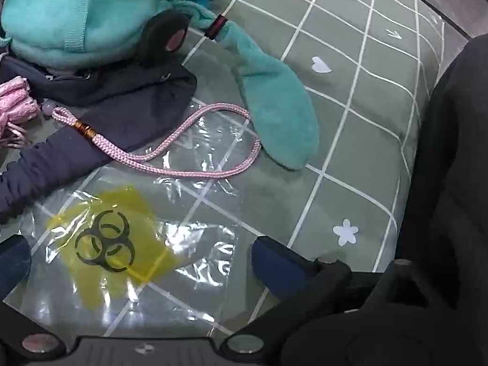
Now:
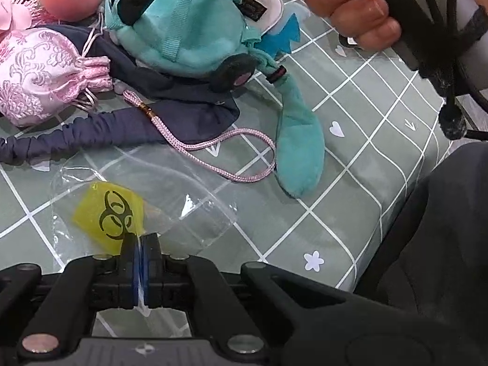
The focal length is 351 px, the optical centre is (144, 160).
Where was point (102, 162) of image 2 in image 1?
[57, 207]
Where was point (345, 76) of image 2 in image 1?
[307, 2]
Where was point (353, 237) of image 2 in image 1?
[381, 186]
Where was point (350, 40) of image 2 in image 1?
out of view
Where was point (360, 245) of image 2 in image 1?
[391, 193]
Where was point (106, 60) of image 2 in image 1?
[21, 80]
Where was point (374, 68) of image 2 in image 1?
out of view
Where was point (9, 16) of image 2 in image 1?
out of view
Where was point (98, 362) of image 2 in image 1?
on the gripper
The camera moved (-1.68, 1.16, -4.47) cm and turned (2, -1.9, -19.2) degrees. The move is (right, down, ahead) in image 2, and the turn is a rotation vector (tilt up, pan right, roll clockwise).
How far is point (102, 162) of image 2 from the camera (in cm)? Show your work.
Same point in image 1: (57, 207)
Lens distortion: small
Without the rotation = (57, 207) rotated by (-2, 1.9, 19.2) degrees = (56, 190)
Parallax in x = 56 - 102 = -46 px
Pixels from centre = 56 - 144 = -88 px
Depth = (focal length * move right - pixels from centre * move ahead) / parallax = (351 * (-1.68) - (-88) * (-4.47)) / (-46) = (-589.68 - 393.36) / (-46) = -983.04 / (-46) = 21.4 cm
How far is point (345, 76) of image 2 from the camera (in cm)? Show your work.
Same point in image 1: (307, 2)
Lens distortion: too large to triangulate
Estimated depth ≈ 27.5 cm
